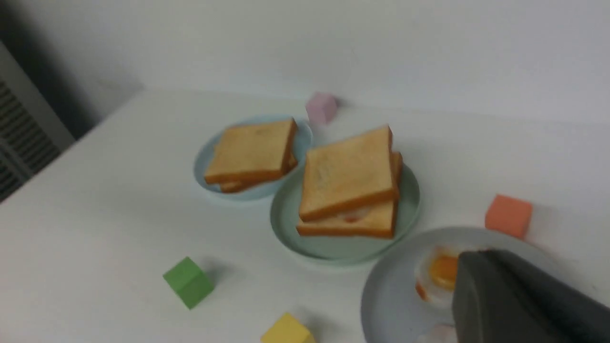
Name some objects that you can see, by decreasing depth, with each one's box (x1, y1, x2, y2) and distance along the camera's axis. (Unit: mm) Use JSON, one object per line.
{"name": "pink block", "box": [305, 92, 337, 124], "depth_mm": 662}
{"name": "light blue plate", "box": [194, 115, 313, 201], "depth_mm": 651}
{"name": "toast sandwich", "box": [204, 118, 297, 184], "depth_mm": 610}
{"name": "light green plate", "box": [270, 165, 420, 264], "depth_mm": 552}
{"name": "toast sandwich", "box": [299, 125, 399, 222], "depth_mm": 501}
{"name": "toast sandwich", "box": [296, 152, 403, 239], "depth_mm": 481}
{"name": "green block", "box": [163, 257, 214, 309], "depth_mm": 472}
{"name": "orange block", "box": [485, 194, 532, 239], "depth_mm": 429}
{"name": "fried egg", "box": [415, 246, 475, 309], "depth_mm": 426}
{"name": "gray plate", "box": [361, 227, 561, 343], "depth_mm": 418}

